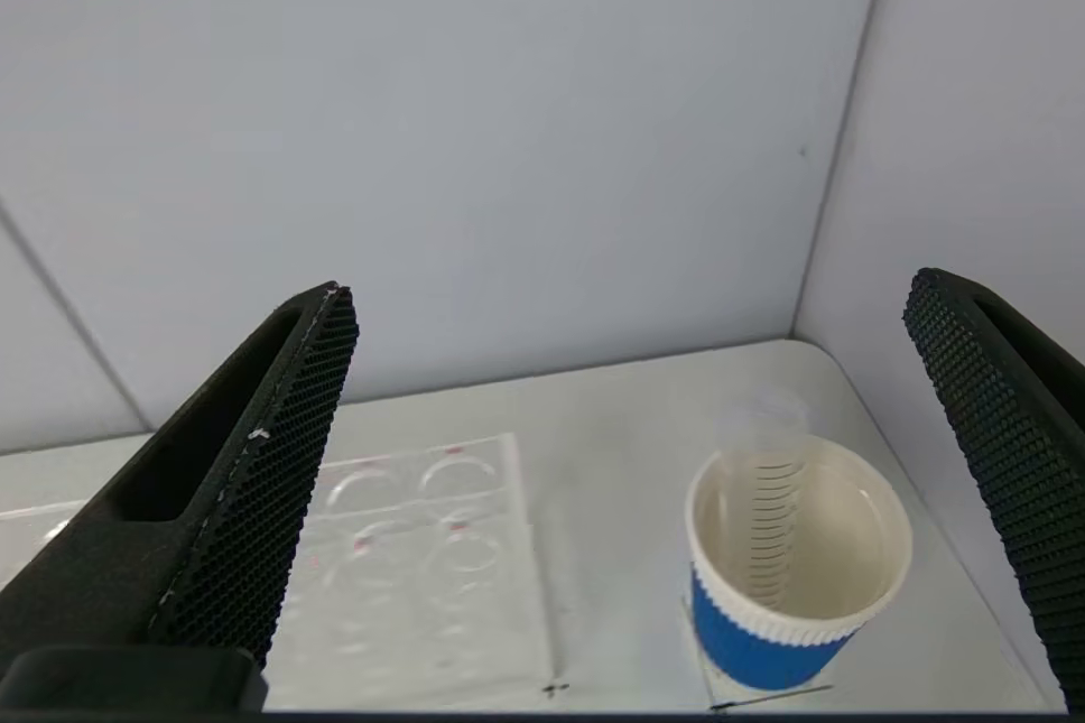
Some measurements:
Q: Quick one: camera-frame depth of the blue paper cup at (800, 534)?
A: 28 cm
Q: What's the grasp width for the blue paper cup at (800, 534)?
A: 7 cm
